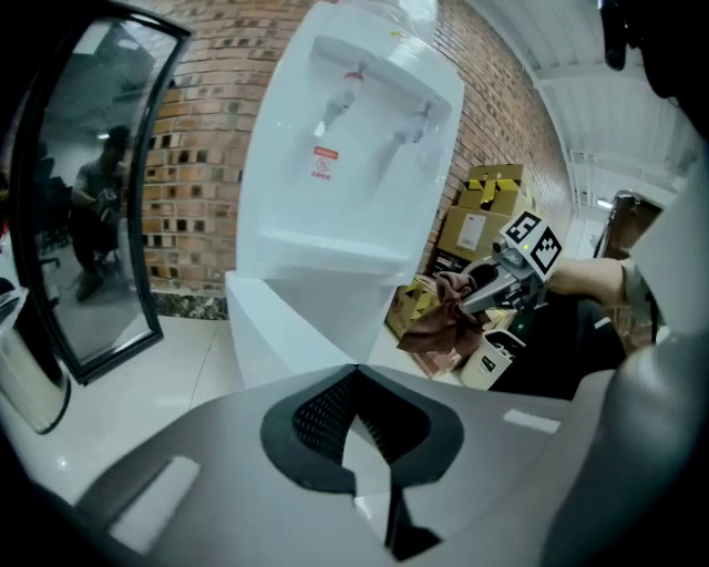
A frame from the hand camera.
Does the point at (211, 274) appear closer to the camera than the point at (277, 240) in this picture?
no

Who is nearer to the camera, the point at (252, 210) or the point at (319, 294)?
the point at (252, 210)

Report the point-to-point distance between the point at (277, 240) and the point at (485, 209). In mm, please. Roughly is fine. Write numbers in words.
eight hundred millimetres

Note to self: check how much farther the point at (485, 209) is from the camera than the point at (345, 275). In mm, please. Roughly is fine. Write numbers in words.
three hundred twenty-one millimetres

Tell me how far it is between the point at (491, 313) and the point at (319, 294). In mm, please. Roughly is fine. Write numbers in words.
six hundred eighty-one millimetres

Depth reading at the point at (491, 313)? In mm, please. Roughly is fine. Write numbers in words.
five hundred sixty millimetres

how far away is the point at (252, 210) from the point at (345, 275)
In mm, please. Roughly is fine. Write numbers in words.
one hundred fifty-two millimetres

